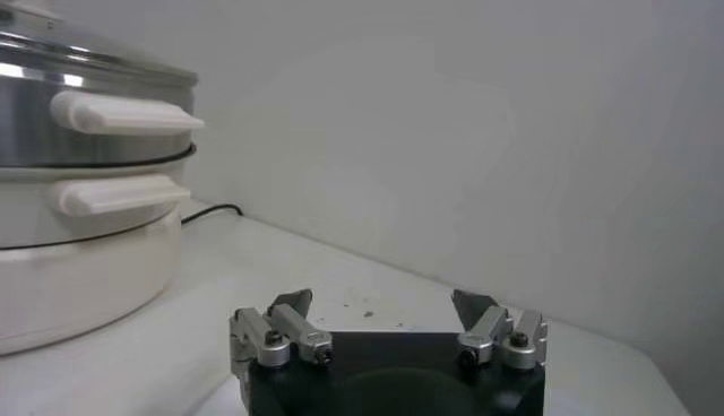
Depth to the white table seen at (x=373, y=283), please.

512 mm.

How far off is pixel (x=32, y=121) from whoever took this picture?

227 mm.

Can you tell me whether pixel (x=282, y=224) or pixel (x=425, y=185) is closer to the camera?

Pixel (x=425, y=185).

what depth is pixel (x=260, y=269) at

484 mm.

